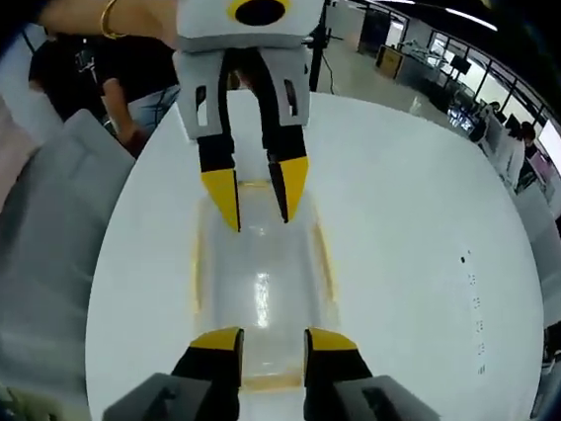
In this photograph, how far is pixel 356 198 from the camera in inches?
11.89

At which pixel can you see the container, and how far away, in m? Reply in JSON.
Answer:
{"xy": [262, 272], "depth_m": 0.227}

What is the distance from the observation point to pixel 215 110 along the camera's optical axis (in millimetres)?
113

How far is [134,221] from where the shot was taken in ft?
0.822

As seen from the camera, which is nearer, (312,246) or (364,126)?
(312,246)

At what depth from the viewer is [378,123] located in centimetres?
46.3

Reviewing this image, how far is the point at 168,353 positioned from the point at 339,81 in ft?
11.307

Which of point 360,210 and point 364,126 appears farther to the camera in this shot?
point 364,126

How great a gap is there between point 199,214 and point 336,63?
14.527ft

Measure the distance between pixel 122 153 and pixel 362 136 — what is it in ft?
1.617

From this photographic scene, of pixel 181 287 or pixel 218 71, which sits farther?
pixel 181 287

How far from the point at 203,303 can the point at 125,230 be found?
0.166 m

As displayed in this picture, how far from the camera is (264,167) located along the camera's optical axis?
321 mm

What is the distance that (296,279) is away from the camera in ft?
0.738

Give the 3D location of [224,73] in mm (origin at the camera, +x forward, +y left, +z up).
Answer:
(110, 35, 90)

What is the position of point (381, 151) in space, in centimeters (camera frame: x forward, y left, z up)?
(38.4, -20.9, 12.5)

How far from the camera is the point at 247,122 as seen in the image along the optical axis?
1.312 ft

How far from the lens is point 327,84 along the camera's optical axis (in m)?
2.438
